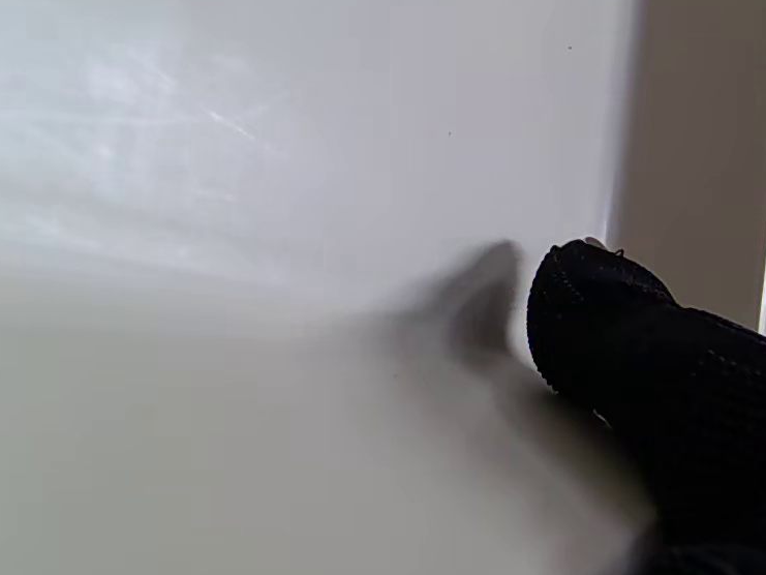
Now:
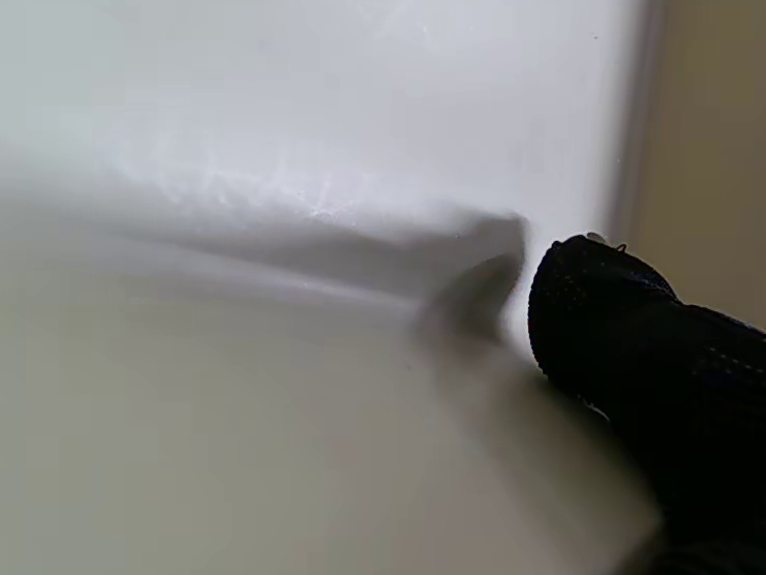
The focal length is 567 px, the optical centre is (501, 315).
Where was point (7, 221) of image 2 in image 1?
[417, 305]
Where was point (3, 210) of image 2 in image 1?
[412, 297]
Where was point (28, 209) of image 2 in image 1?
[427, 292]
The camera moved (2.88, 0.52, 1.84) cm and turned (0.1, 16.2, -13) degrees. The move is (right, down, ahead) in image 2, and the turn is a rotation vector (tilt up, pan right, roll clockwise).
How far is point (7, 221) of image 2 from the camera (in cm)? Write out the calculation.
Same point in image 1: (417, 305)
Lens distortion: small
Corrected for the turn = (417, 305) rotated by (-0.1, -16.2, 13) degrees = (247, 266)
Parallax in x = 247 − 7 = 240 px
Pixels from centre = 247 − 501 = -254 px
Depth = (focal length × move right − pixels from centre × move ahead) / parallax = (567 × 2.88 − (-254) × 1.84) / 240 = (1632.96 − (-467.36)) / 240 = 2100.32 / 240 = 8.8 cm
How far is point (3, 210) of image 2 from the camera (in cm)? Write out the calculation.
Same point in image 1: (412, 297)
Lens distortion: small
Corrected for the turn = (412, 297) rotated by (-0.1, -16.2, 13) degrees = (244, 256)
Parallax in x = 244 − 3 = 241 px
Pixels from centre = 244 − 501 = -257 px
Depth = (focal length × move right − pixels from centre × move ahead) / parallax = (567 × 2.88 − (-257) × 1.84) / 241 = (1632.96 − (-472.88)) / 241 = 2105.84 / 241 = 8.7 cm
